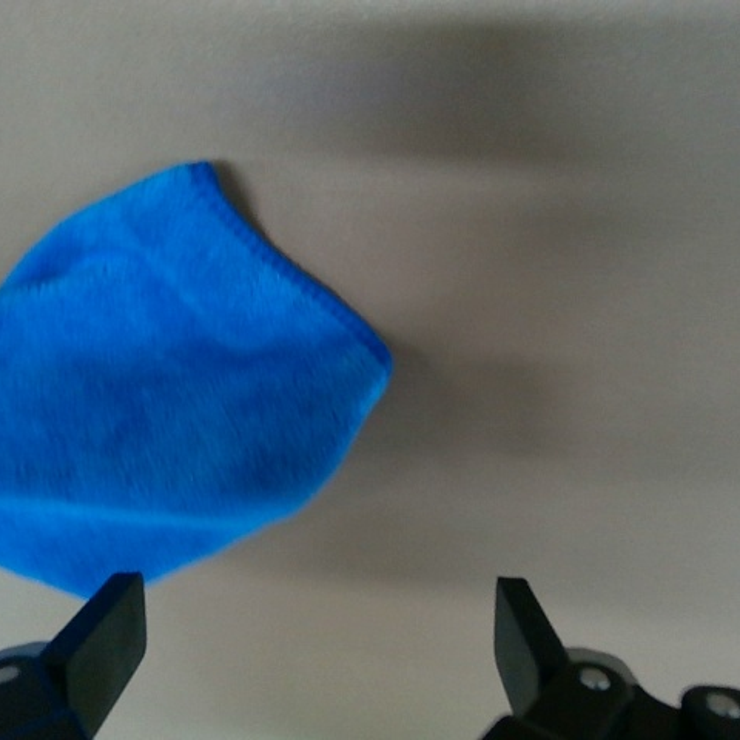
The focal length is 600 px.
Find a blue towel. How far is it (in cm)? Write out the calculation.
Pixel: (131, 418)
Endpoints: (26, 255), (178, 567)
Size in pixels = √((178 − 26)² + (567 − 255)²) = 347 px
True size ≈ 13.3 cm
Distance from the camera = focal length × true size ÷ size in pixels = 600 × 13.3 ÷ 347 = 23.0 cm
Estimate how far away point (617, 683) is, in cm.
10.2
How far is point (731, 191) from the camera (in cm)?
16.2
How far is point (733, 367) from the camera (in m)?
0.19
